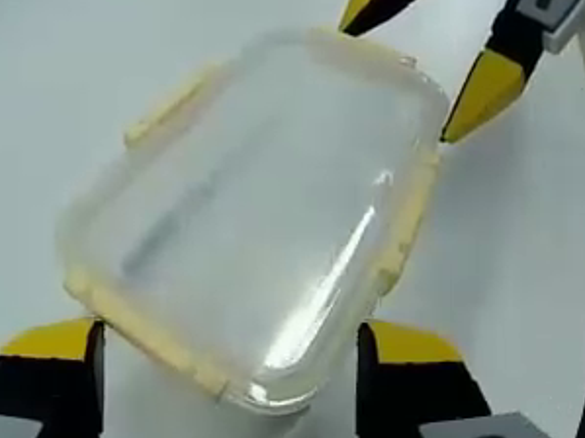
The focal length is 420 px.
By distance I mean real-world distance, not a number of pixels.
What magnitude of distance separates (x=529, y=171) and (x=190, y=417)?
0.261 meters

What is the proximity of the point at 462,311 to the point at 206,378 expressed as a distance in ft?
0.468

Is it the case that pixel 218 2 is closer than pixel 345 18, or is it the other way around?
pixel 345 18

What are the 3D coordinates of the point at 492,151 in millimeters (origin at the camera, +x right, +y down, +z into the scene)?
(144, -41, 270)

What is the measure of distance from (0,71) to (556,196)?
457 mm

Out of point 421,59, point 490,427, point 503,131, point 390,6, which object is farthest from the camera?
point 421,59

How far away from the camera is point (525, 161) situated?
26.9 cm

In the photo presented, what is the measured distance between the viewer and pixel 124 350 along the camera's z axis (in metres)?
0.177

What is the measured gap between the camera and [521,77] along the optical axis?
0.500 feet

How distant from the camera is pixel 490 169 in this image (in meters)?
0.261

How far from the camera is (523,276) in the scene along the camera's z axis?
0.218 m

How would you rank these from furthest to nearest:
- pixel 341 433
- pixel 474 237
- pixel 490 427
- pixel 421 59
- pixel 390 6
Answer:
pixel 421 59 > pixel 474 237 > pixel 390 6 > pixel 341 433 > pixel 490 427

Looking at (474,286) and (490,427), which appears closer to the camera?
(490,427)

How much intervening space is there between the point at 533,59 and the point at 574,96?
0.245m

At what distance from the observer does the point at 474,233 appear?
0.232m

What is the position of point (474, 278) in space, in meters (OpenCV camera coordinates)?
(0.102, 0.037, 0.215)

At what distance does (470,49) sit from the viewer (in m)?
0.343

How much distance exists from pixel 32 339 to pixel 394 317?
162 mm

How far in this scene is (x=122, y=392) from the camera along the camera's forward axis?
16.6 centimetres

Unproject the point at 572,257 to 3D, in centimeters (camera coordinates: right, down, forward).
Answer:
(18.3, 3.5, 22.6)

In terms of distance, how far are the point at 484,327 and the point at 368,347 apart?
0.418ft

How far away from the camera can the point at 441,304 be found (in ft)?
0.677

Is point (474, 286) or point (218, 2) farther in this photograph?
point (218, 2)
